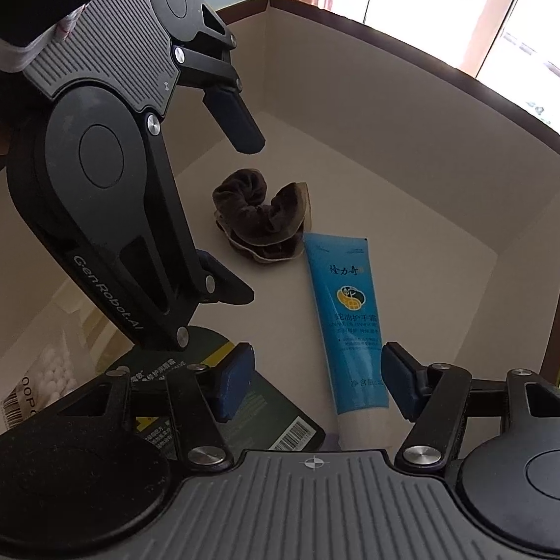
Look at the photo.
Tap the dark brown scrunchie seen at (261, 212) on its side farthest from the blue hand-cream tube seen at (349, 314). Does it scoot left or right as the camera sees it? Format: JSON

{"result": "right"}

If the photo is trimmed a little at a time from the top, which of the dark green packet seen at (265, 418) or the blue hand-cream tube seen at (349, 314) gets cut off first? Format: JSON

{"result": "the blue hand-cream tube"}

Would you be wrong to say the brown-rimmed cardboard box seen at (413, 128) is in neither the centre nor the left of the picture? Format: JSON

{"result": "no"}

